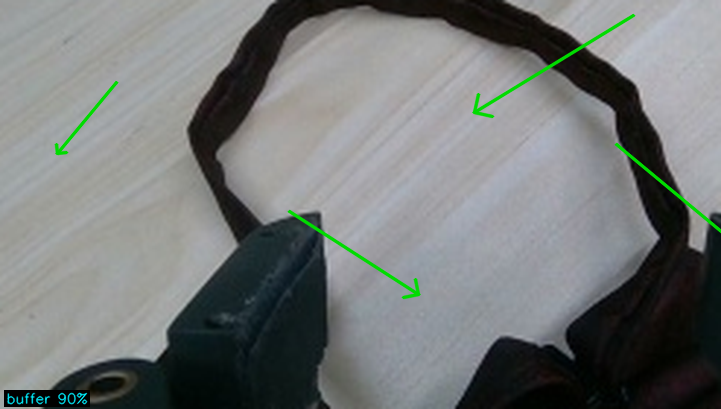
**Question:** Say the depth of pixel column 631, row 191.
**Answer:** Measured from the camera, pixel column 631, row 191 is 15.3 centimeters away.

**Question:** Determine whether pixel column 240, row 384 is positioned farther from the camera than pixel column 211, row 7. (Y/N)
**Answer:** N

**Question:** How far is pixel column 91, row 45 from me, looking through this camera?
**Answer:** The distance between the lens and pixel column 91, row 45 is 23.9 centimeters.

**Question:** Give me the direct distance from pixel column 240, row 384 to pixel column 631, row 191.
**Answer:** Going straight from pixel column 240, row 384 to pixel column 631, row 191 covers 11.8 centimeters.

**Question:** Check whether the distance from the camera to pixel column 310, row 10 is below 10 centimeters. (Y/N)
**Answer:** N

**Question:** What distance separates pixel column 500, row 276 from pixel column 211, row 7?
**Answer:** A string stretched from pixel column 500, row 276 to pixel column 211, row 7 would measure 14.5 centimeters.

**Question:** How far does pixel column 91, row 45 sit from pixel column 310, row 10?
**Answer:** distance from pixel column 310, row 10 to pixel column 91, row 45 is roughly 8.2 centimeters

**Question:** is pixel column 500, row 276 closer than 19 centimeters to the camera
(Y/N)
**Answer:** Y

